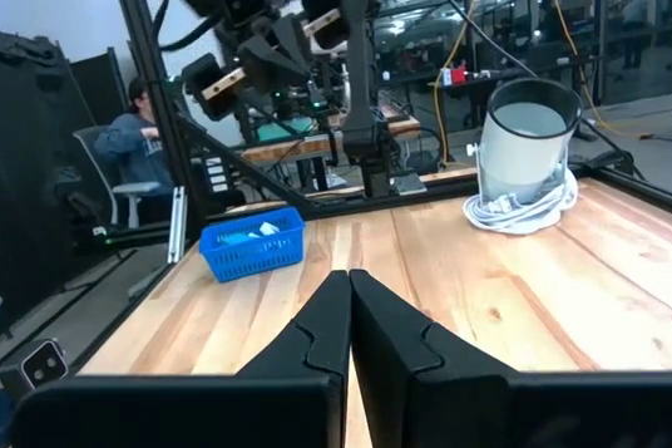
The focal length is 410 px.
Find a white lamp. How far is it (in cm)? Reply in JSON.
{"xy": [527, 181], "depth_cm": 54.8}
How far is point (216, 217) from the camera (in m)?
0.826
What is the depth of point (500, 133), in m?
0.506
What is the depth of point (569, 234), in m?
0.531
